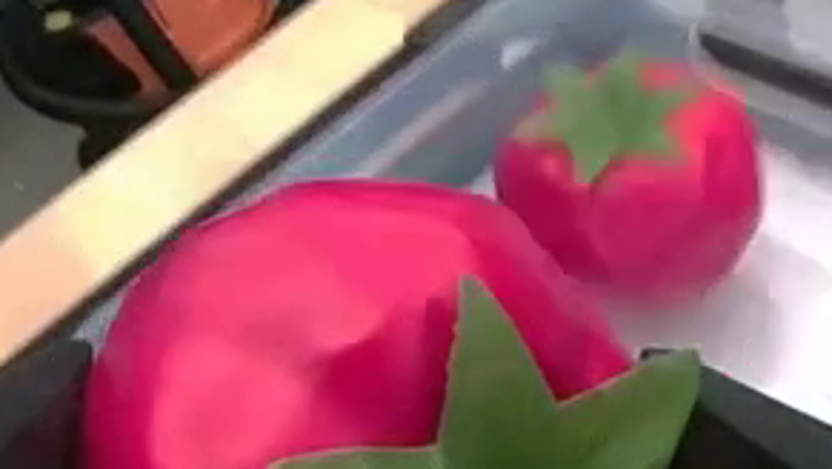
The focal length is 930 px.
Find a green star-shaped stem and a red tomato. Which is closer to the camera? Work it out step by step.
Green star-shaped stem: at (604, 115), depth ≈ 23.8 cm
Red tomato: at (273, 358), depth ≈ 8.5 cm
Comparison: 8.5 < 23.8
Answer: red tomato
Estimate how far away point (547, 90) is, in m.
0.25
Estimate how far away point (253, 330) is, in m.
0.09
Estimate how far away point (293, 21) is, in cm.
48.8
